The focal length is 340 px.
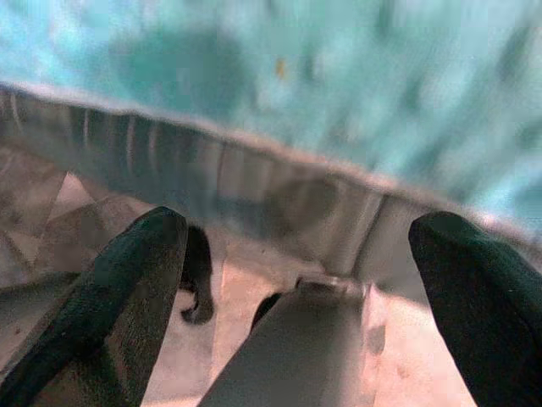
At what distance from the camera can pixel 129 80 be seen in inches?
6.63

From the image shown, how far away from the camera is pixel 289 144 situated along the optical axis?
0.15 metres

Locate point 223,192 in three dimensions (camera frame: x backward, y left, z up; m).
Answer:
(-0.180, 0.025, 0.004)

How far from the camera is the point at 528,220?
11.3 cm

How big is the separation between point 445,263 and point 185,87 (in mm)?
128

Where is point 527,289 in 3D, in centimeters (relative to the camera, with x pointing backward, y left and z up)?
(-6.2, -4.5, -1.6)

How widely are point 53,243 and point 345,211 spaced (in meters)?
0.83

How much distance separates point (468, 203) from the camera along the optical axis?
0.395ft

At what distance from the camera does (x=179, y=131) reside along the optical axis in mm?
172

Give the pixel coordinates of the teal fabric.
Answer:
(339, 77)

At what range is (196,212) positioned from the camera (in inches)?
7.81

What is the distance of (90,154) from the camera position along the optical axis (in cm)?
20.9

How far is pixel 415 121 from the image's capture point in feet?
0.39

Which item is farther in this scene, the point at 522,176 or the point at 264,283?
the point at 264,283

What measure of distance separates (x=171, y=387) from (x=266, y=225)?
0.69 meters

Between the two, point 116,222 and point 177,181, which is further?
point 116,222

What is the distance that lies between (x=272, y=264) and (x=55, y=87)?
19.09 inches

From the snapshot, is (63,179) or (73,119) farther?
(63,179)
